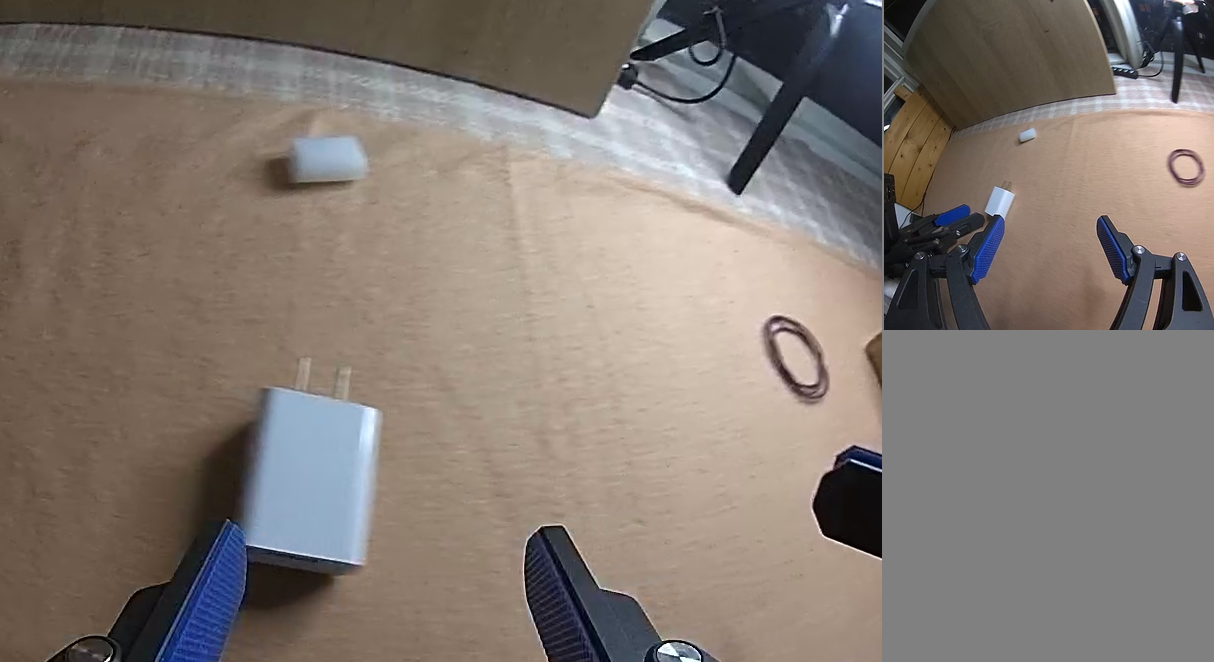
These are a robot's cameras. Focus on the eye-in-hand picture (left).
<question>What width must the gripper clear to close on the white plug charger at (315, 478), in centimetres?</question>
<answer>3.4 cm.</answer>
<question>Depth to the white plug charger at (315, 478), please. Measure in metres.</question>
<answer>0.162 m.</answer>
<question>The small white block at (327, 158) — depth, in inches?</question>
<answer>9.3 in.</answer>
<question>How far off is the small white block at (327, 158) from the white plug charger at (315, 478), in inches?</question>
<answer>5.3 in.</answer>
